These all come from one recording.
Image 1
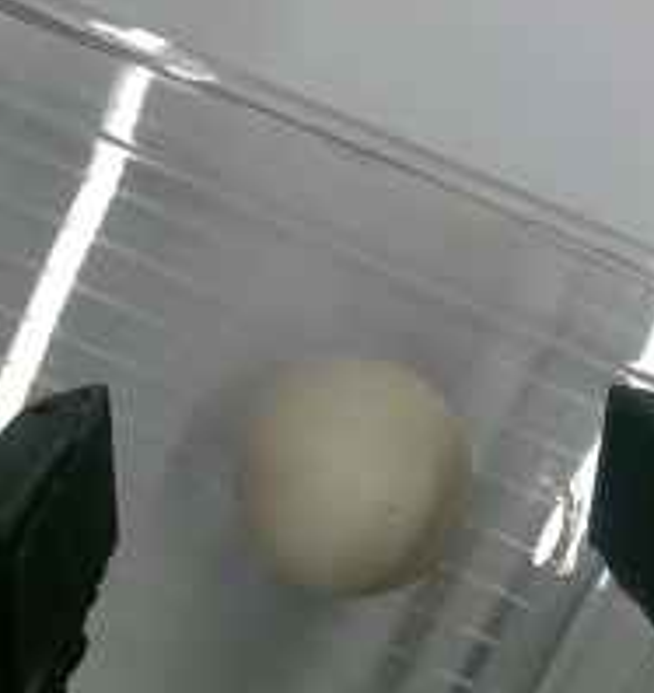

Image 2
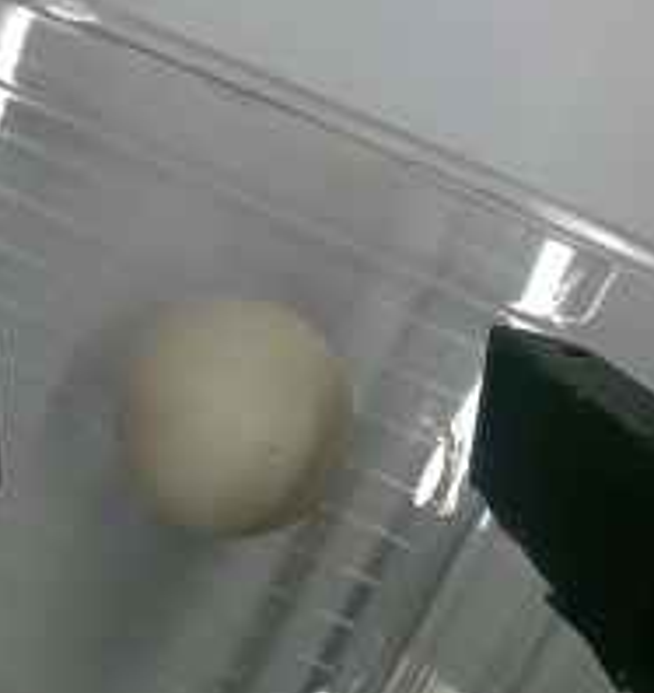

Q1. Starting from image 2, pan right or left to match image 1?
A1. Left.

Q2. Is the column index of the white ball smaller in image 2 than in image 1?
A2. Yes.

